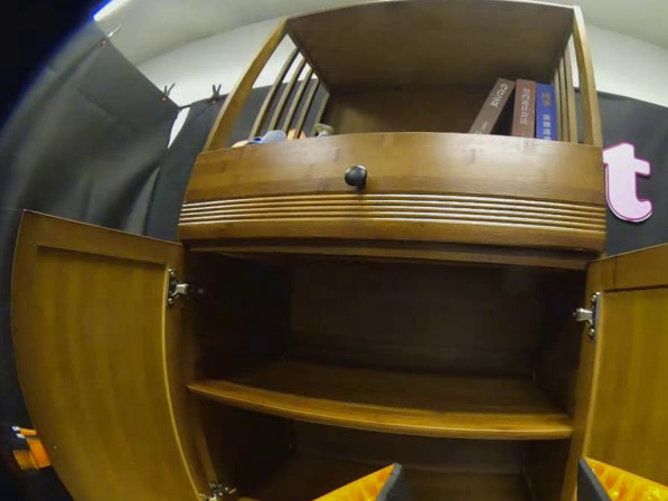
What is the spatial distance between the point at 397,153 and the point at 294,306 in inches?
22.79

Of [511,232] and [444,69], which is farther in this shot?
[444,69]

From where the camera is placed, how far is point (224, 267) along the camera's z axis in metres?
0.639

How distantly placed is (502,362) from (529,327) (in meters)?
0.111

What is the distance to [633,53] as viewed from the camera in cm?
144.0

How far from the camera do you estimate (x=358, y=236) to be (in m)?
0.403

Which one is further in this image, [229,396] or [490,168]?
[229,396]

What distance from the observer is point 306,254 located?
17.78 inches

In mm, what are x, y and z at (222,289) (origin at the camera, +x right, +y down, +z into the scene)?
(-209, 69, 631)

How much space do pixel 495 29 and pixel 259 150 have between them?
1.878 feet

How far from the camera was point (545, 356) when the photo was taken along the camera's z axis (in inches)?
20.97

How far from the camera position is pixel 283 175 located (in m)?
0.467

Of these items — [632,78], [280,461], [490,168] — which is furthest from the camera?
[632,78]

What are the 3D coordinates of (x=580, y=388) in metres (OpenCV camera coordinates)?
(0.279, 0.187, 0.315)

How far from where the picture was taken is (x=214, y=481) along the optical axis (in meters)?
0.486

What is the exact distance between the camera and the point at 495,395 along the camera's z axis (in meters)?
0.484

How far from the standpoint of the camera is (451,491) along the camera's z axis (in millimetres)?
559

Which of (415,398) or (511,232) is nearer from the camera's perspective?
(511,232)

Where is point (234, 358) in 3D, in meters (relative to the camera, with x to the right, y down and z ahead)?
(-0.206, 0.216, 0.646)

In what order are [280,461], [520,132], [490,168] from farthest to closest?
[280,461] → [520,132] → [490,168]

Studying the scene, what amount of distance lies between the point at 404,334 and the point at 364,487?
69.3 centimetres

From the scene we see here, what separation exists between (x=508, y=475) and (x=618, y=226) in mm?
848

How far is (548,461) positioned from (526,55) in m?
0.965
